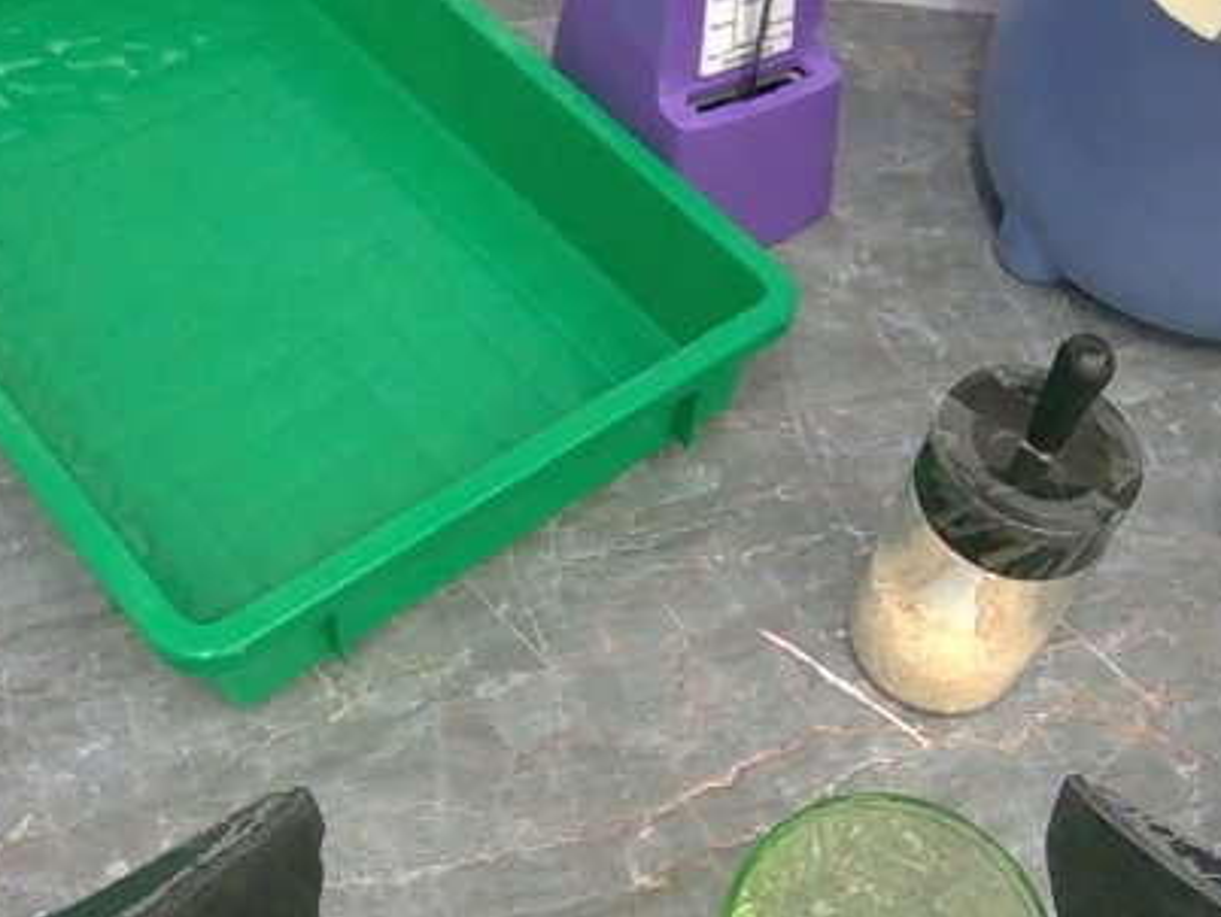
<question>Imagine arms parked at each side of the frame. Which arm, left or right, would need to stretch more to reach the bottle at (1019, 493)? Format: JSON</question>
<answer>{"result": "left"}</answer>
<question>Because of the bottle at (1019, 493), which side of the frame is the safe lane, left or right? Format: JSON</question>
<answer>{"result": "left"}</answer>
